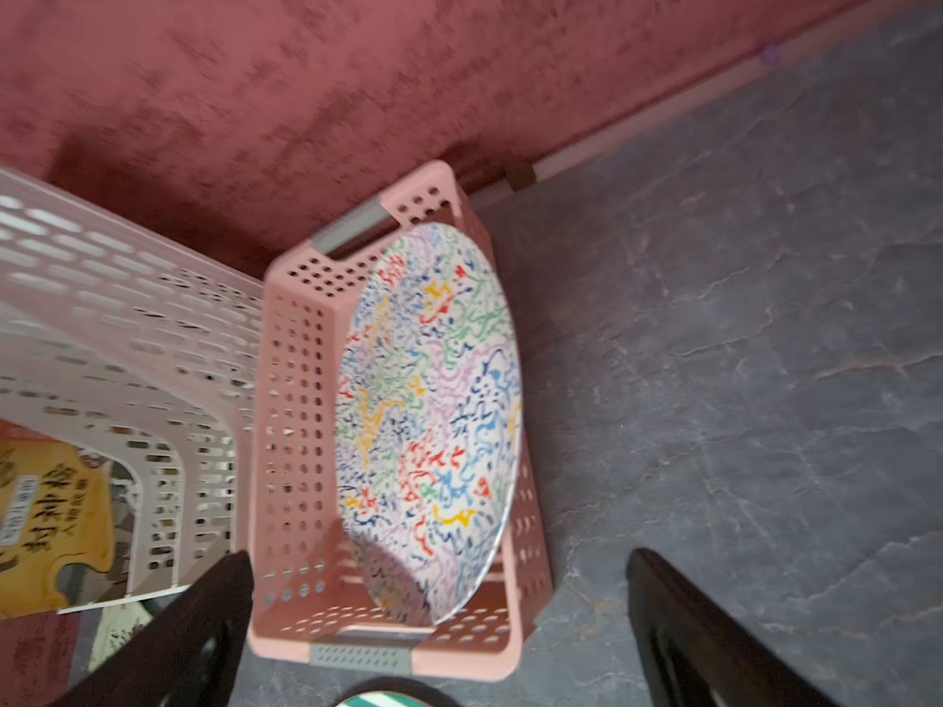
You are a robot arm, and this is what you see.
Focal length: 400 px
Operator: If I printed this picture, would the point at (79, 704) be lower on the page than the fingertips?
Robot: Yes.
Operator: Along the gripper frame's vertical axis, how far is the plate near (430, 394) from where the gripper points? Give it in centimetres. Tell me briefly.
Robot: It's 6cm down in the gripper's frame.
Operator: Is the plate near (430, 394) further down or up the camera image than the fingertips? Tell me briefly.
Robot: In the camera image, the plate near (430, 394) appears further up.
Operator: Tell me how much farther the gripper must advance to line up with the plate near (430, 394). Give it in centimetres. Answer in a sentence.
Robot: Depth-wise, along the approach, the plate near (430, 394) lies in front of the fingers by 17cm.
